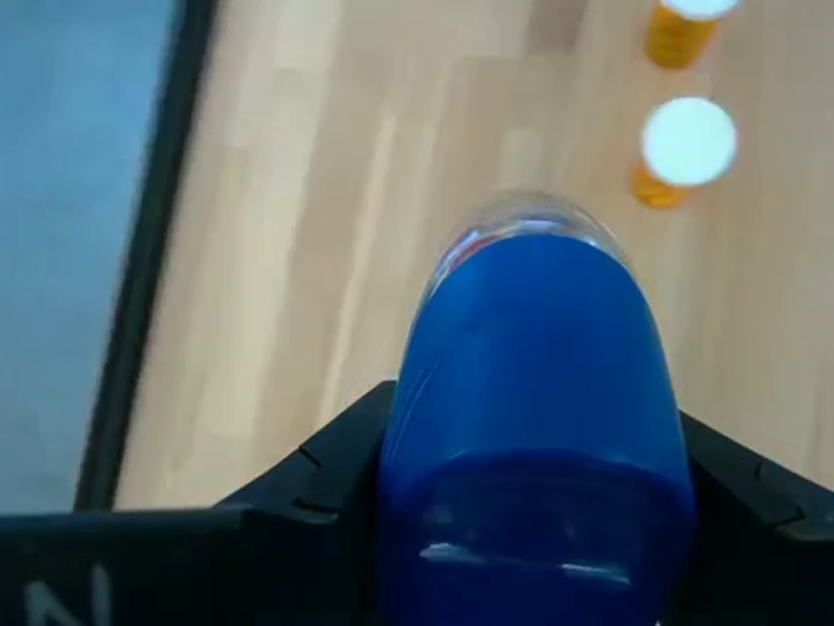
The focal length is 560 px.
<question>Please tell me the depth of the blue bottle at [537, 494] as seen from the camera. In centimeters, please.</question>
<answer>6cm</answer>
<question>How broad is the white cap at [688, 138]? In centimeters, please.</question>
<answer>5cm</answer>
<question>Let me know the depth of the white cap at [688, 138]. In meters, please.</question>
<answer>0.28m</answer>
